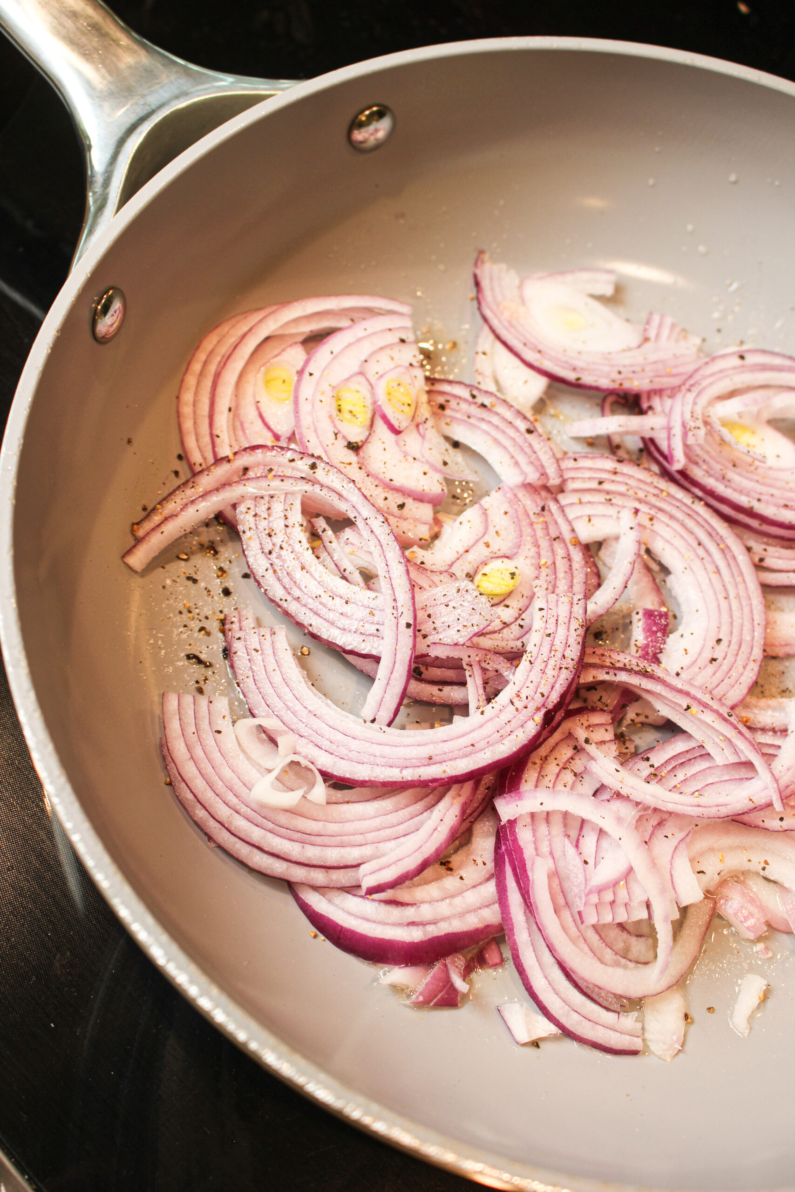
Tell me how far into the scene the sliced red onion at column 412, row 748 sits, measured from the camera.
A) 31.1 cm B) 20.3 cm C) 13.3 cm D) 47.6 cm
B) 20.3 cm
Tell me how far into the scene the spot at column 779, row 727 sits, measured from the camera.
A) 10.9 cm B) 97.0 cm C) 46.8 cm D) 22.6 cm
D) 22.6 cm
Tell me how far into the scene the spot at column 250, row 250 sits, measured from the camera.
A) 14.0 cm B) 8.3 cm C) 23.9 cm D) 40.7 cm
C) 23.9 cm
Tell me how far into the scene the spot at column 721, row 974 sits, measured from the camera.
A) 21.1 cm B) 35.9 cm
A) 21.1 cm
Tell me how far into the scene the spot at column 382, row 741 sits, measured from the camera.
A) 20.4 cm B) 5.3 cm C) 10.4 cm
A) 20.4 cm
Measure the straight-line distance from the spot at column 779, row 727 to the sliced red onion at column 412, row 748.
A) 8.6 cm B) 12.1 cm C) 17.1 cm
A) 8.6 cm
